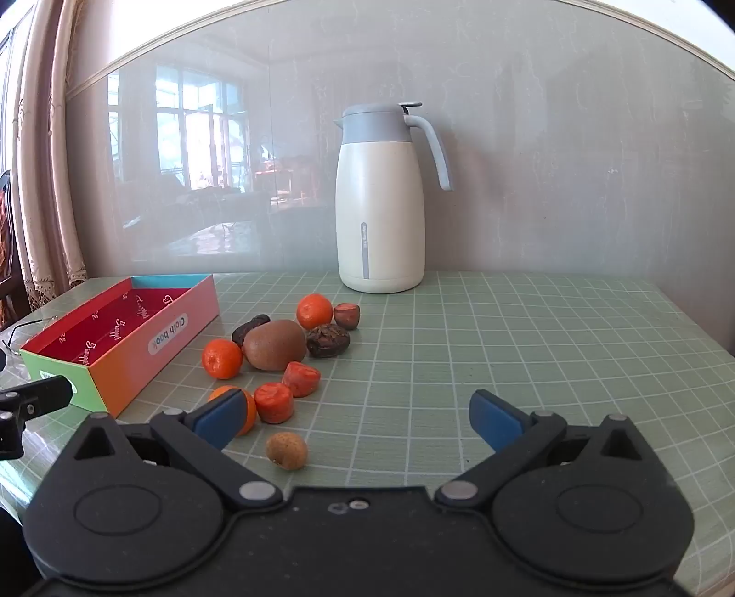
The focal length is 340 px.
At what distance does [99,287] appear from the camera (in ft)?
1.90

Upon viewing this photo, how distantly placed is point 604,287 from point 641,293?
0.07m

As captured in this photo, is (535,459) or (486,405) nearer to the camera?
(535,459)

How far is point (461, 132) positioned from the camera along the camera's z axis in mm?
471

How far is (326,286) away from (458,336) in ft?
0.73

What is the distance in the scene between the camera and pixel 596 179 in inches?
17.67

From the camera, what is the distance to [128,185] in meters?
0.60

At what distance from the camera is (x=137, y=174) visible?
0.59m

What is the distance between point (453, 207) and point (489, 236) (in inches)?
3.05

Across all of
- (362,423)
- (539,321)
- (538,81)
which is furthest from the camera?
(538,81)

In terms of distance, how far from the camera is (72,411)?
0.773 feet

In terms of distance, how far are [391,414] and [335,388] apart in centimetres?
5.8

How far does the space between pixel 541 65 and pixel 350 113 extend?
0.34 metres

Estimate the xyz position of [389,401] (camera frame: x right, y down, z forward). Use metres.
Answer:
(0.023, 0.070, 0.266)

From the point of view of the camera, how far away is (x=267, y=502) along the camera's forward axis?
2.07 inches

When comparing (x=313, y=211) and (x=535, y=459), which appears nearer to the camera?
(x=535, y=459)

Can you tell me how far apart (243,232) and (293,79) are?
29.6cm

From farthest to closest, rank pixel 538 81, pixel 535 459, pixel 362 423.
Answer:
pixel 538 81 > pixel 362 423 > pixel 535 459

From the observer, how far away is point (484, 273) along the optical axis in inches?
20.35

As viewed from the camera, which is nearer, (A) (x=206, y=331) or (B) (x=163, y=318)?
(B) (x=163, y=318)

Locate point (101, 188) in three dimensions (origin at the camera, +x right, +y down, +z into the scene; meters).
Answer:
(-0.630, -0.302, 0.617)

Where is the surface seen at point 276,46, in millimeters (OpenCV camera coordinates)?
(-145, -463, 450)

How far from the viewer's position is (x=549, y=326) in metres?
0.35
